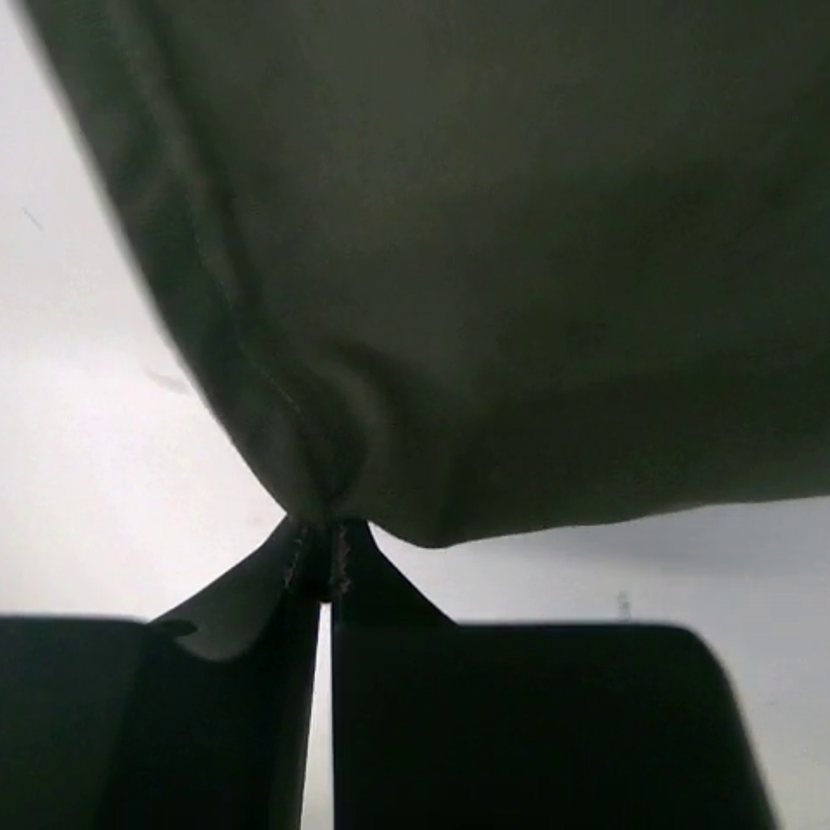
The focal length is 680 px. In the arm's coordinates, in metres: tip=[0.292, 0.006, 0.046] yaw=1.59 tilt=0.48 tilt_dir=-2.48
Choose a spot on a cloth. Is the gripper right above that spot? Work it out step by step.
Cloth: pixel (460, 260)
Spot straight below the gripper: (361, 437)
Error right in the image: about 0.021 m
Error up in the image: about 0.046 m
Image right, in the arm's axes = (cos(yaw), sin(yaw)) = (cos(1.59), sin(1.59)) = (-0.019, 1.000)
Image up, in the arm's axes = (-sin(yaw), cos(yaw)) = (-1.000, -0.019)
Move = error right * image right + error up * image up = 0.021 * (-0.019, 1.000) + 0.046 * (-1.000, -0.019) = (-0.046, 0.020) m
New position = tip + move = (0.292, 0.006) + (-0.046, 0.020) = (0.246, 0.026) m
Length of the move = sqrt((-0.046)^2 + 0.020^2) = 0.050 m
Lined up (within 0.02 m)? 0.050 >= 0.02, so no
